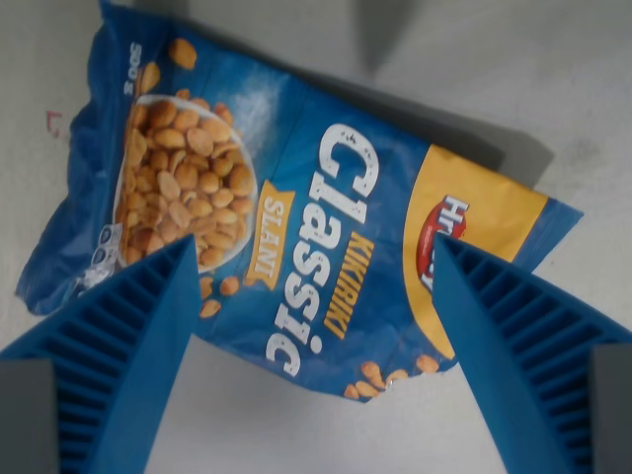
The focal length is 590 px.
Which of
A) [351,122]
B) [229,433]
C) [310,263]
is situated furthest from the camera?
[229,433]

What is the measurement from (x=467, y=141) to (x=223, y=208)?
119 mm

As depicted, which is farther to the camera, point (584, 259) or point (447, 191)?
point (584, 259)

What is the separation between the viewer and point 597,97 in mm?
275

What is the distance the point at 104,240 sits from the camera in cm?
25.5

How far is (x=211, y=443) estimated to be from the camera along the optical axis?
0.346 metres

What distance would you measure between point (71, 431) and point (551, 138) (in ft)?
0.828

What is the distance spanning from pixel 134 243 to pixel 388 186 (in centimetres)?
12.5

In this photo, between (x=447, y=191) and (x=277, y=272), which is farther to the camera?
(x=277, y=272)

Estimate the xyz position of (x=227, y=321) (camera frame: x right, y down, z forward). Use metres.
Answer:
(-0.047, 0.040, 0.305)

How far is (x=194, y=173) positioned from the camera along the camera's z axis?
0.274m

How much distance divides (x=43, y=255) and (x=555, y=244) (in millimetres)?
224

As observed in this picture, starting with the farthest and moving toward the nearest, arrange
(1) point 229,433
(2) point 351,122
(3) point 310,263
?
(1) point 229,433
(3) point 310,263
(2) point 351,122

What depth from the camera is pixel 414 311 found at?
0.280m

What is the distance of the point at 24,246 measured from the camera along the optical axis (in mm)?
300

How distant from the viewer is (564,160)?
286 mm

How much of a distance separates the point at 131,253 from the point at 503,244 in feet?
0.570

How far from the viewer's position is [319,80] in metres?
0.271

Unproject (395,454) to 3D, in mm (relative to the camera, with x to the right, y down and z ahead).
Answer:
(45, 124, 351)

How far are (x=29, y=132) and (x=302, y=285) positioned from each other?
0.146 m

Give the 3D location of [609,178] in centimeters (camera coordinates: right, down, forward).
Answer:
(14.0, -3.1, 28.9)

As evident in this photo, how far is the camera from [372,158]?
0.263m
